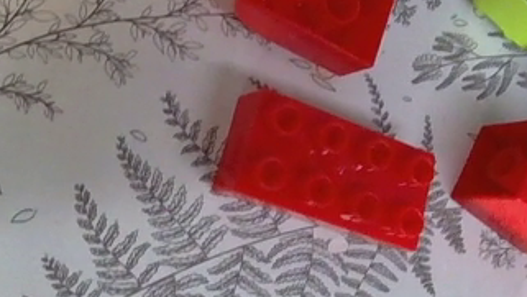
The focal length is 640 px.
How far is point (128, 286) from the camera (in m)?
0.18
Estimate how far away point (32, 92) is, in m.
0.18
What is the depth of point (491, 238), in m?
0.23
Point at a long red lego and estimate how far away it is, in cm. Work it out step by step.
Position in the image: (301, 159)
Opposite edges: (229, 135), (425, 196)
Size in pixels = √((425 − 229)² + (196 − 135)²) = 205 px
Real size ≈ 6.4 cm
Distance from the camera = focal length × real size / size in pixels = 640 × 6.4 / 205 = 20.0 cm
